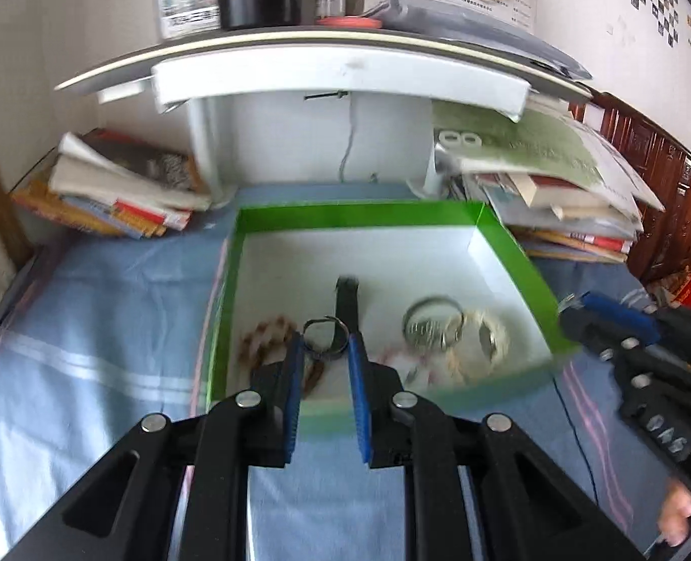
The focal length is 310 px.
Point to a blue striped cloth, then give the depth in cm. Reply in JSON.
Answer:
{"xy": [98, 336], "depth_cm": 24.2}

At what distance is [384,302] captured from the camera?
1.019 ft

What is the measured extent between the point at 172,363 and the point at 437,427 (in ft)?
0.821

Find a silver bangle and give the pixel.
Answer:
(432, 328)

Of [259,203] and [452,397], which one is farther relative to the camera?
[259,203]

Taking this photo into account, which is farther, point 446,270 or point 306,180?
point 306,180

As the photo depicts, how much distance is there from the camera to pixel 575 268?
1.172 ft

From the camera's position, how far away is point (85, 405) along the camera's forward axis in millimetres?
190

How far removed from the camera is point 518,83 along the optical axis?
155 mm

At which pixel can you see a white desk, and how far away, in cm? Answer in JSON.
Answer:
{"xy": [339, 73], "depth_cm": 14.8}

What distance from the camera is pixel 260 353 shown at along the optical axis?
252 millimetres

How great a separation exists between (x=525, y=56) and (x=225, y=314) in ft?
1.050

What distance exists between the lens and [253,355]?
0.817 ft

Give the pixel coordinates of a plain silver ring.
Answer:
(324,340)

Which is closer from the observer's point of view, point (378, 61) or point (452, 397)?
point (378, 61)

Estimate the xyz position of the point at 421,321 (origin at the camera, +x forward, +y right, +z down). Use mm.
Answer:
(293, 74, 40)

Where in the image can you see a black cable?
(582, 452)

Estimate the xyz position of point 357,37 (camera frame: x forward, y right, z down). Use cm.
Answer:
(14.0, 1.0, -14.1)

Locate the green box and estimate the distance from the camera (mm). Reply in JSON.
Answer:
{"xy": [354, 214], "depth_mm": 312}

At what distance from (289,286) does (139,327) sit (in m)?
0.165

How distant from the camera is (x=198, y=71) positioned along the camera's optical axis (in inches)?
5.20

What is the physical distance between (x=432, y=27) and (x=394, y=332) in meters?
0.269

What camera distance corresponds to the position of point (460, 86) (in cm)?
15.8
